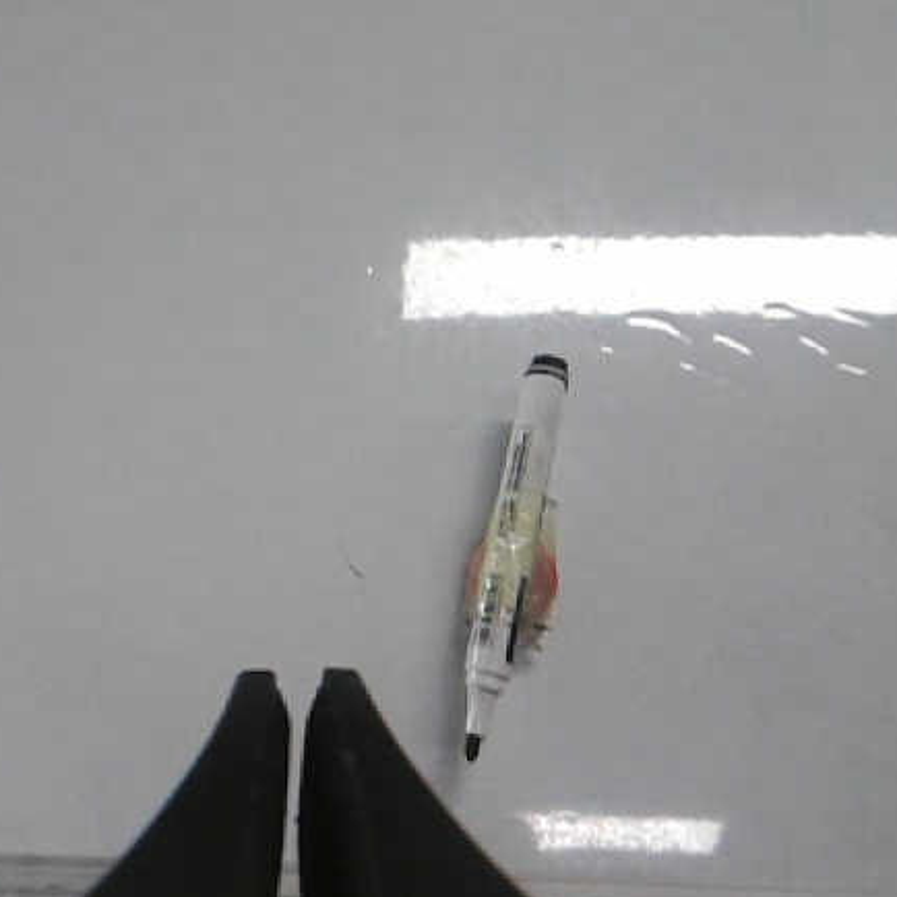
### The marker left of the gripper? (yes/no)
No

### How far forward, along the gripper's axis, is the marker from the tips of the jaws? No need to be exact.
Approx. 0.19 meters

